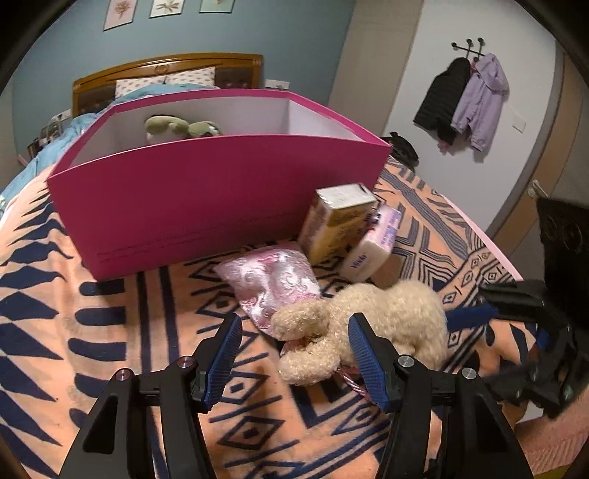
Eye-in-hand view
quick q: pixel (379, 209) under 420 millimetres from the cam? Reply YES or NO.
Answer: YES
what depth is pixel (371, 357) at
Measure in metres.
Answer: It's 0.075 metres away.
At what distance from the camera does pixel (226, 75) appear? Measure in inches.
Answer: Approximately 49.7 inches.
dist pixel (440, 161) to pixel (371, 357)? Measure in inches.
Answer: Best guess: 62.2 inches.
